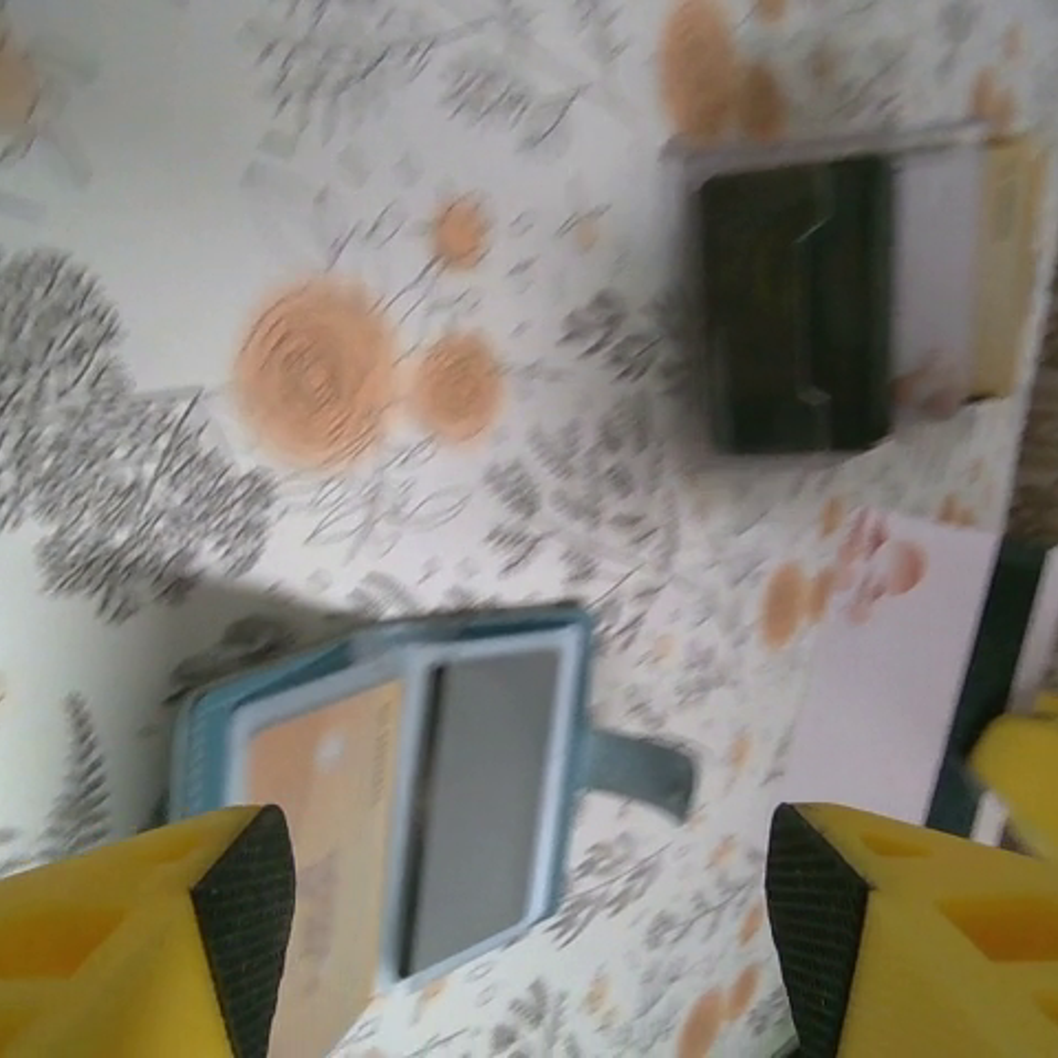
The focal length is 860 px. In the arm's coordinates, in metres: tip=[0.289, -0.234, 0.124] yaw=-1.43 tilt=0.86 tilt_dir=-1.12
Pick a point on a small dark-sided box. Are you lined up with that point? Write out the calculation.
Small dark-sided box: pixel (805, 296)
Spot straight below the gripper: (107, 631)
Error right in the picture ≈ 0.204 m
Error up in the picture ≈ 0.067 m
Picture right, in the arm's axes = (cos(yaw), sin(yaw)) = (cos(-1.43), sin(-1.43)) = (0.140, -0.990)
Picture up, in the arm's axes = (-sin(yaw), cos(yaw)) = (0.990, 0.140)
Move = error right × picture right + error up × picture up = 0.204 × (0.140, -0.990) + 0.067 × (0.990, 0.140) = (0.095, -0.193) m
Target = tip + move = (0.289, -0.234) + (0.095, -0.193) = (0.384, -0.427) m
Distance to move = √(0.095² + (-0.193)²) = 0.215 m
Lined up (within 0.02 m)? 0.215 ≥ 0.02, so no
